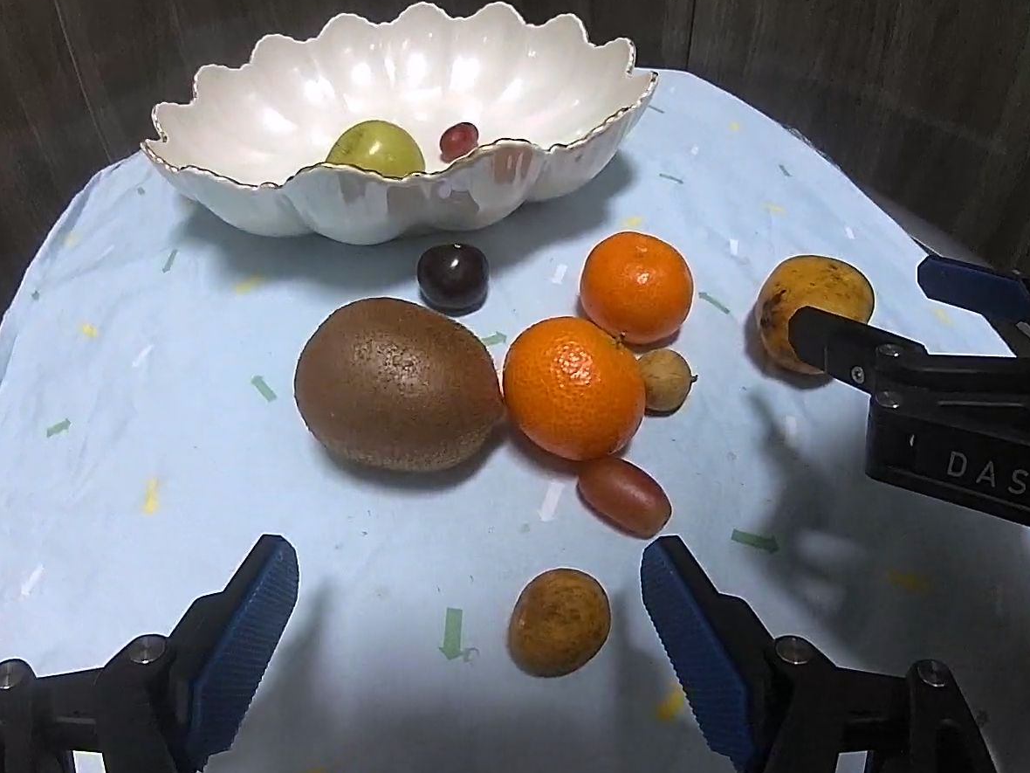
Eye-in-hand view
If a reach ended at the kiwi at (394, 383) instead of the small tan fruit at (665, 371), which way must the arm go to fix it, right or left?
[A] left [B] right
B
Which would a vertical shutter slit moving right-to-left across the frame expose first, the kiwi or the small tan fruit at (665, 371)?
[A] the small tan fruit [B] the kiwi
A
